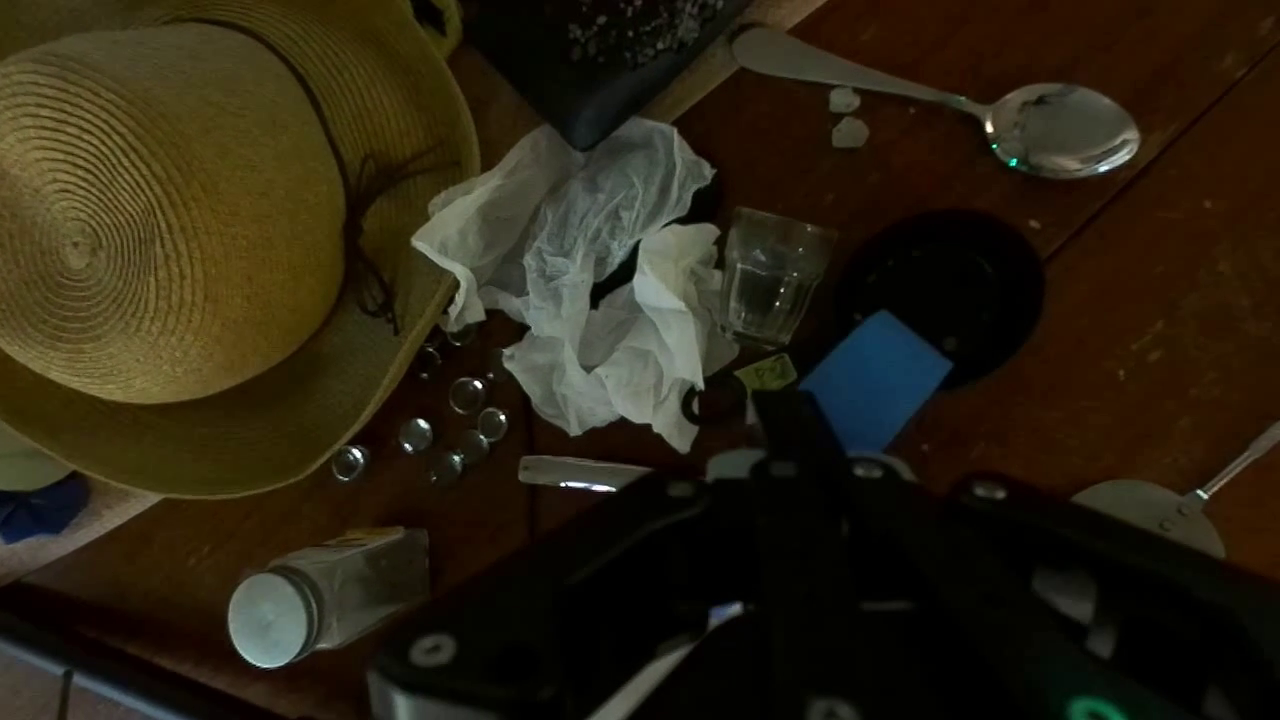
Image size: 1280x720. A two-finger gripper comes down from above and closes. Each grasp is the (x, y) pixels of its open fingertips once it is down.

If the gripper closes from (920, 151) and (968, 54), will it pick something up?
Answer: No

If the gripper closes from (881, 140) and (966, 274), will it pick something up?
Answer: No

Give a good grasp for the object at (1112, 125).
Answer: [[1017, 210], [1084, 58]]

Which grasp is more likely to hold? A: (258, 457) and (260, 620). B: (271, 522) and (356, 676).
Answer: B

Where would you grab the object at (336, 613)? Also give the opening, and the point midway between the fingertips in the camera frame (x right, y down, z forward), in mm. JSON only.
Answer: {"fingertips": [[311, 522], [318, 674]], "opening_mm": 73, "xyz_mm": [-160, 114, 356]}

